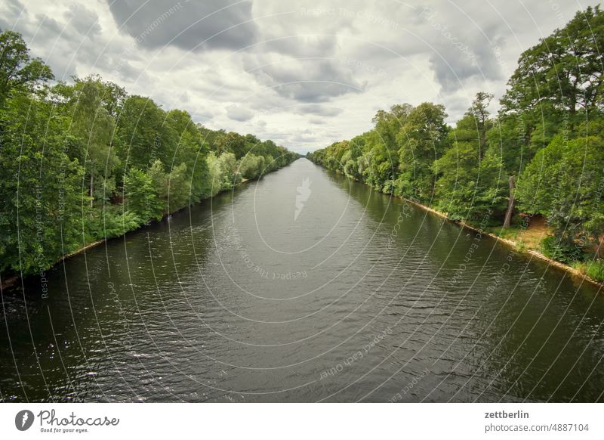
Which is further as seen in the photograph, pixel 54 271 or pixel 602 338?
pixel 54 271

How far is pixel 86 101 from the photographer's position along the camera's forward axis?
36656 millimetres

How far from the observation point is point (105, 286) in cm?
2308

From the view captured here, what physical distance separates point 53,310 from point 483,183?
45.1 m

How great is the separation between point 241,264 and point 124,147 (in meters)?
29.6

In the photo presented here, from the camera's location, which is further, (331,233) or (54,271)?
(331,233)

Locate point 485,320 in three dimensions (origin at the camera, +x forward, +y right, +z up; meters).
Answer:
(19.83, 11.55, -6.31)

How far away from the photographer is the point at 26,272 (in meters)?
22.9

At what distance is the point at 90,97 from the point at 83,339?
31772mm

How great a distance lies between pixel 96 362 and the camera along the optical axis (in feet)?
49.3

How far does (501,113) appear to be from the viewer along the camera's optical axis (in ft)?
140

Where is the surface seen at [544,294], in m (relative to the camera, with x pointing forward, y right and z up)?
(23.14, 17.87, -5.48)

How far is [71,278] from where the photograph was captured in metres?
24.1

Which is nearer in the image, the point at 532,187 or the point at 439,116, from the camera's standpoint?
the point at 532,187

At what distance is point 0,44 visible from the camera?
29.8 meters

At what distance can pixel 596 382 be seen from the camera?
47.6 feet

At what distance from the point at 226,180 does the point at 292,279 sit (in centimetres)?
5378

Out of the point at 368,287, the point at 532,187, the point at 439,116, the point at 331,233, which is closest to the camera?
the point at 368,287

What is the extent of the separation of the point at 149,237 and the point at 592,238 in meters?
42.9

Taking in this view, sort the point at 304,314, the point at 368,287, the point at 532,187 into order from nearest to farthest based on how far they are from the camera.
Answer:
1. the point at 304,314
2. the point at 368,287
3. the point at 532,187

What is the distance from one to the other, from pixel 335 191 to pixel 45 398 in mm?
71185

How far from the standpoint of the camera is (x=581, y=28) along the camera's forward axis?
33812 millimetres

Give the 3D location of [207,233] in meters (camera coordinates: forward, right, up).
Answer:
(38.50, -11.61, -1.62)
